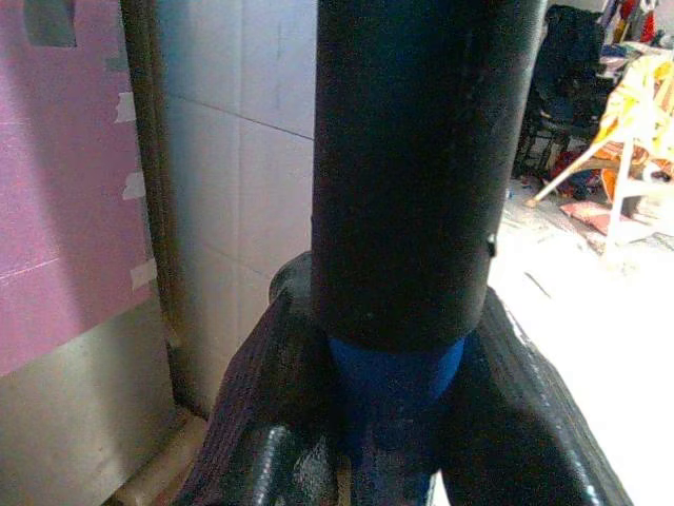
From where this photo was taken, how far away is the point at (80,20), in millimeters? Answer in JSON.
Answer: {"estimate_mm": 456}
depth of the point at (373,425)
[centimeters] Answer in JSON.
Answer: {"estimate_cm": 6.3}
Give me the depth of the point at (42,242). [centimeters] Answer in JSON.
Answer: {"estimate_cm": 48.8}
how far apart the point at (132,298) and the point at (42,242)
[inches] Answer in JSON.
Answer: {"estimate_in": 6.5}
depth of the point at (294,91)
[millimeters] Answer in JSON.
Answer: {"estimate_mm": 490}
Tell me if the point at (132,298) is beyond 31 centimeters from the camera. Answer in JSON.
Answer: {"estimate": true}
